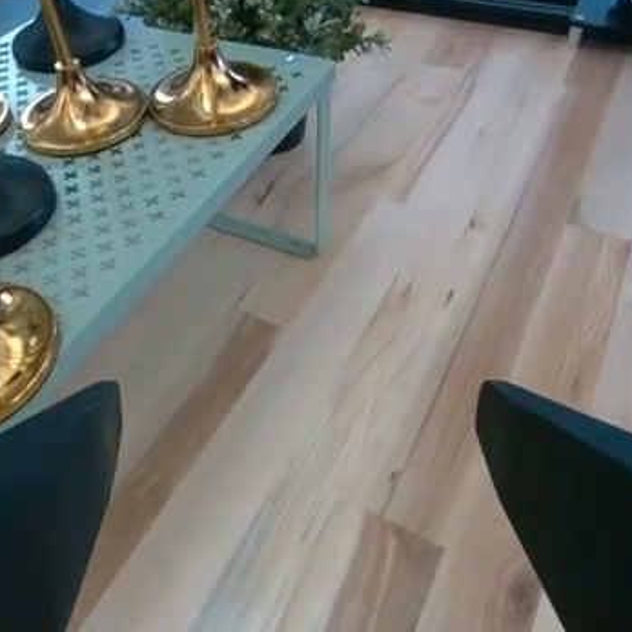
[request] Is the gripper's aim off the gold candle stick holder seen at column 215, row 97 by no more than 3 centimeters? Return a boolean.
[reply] false
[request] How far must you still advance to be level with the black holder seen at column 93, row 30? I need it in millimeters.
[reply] Looks like 304 millimeters.
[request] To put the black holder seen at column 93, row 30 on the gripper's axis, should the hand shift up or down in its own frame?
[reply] In the end effector's frame, the vertical direction toward the black holder seen at column 93, row 30 is up.
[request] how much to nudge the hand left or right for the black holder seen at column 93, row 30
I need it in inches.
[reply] I'd say 4.2 inches to the left.
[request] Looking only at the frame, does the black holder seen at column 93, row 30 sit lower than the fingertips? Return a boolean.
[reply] False.
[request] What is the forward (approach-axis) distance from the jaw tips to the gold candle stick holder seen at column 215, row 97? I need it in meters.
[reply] The gold candle stick holder seen at column 215, row 97 is 0.219 meters ahead.
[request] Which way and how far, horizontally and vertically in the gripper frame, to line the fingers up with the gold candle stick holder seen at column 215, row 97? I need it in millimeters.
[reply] To center the gold candle stick holder seen at column 215, row 97 on the tool axis, the gripper moves 28 millimeters to the left and 55 millimeters up.
